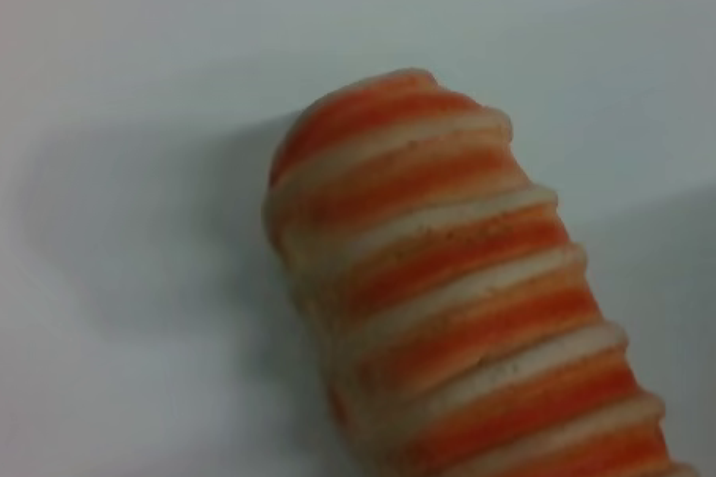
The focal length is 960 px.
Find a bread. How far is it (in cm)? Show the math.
Position in the image: (493, 413)
Edge pixels: (339, 425), (599, 310)
Size in pixels = √((599 - 339)² + (425 - 310)²) = 284 px
Actual size ≈ 6.0 cm
Depth = focal length × actual size / size in pixels = 960 × 6.0 / 284 = 20.3 cm
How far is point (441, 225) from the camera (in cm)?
19.8
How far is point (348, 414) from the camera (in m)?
0.203
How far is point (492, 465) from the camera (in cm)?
18.1
